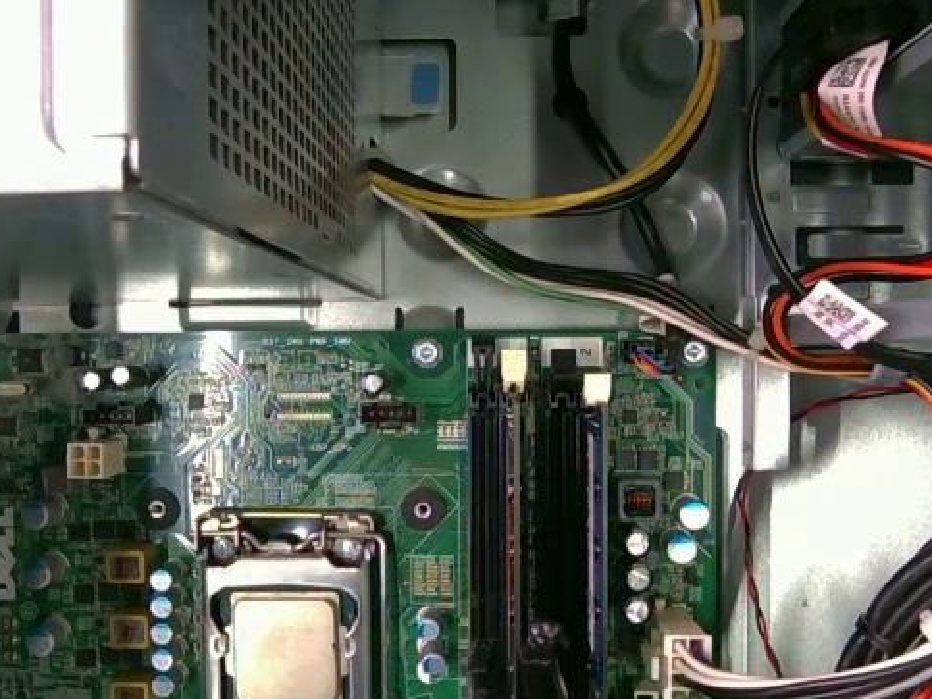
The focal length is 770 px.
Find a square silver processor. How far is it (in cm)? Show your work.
Pixel: (285, 651)
Edge pixels: (228, 649), (341, 649)
Span in pixels = 341 - 228 = 113 px
Actual span ≈ 3.1 cm
Distance from the camera = focal length · actual span / span in pixels = 770 · 3.1 / 113 = 21.1 cm
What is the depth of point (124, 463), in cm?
21.4
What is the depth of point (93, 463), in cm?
20.5
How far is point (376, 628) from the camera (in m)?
0.208
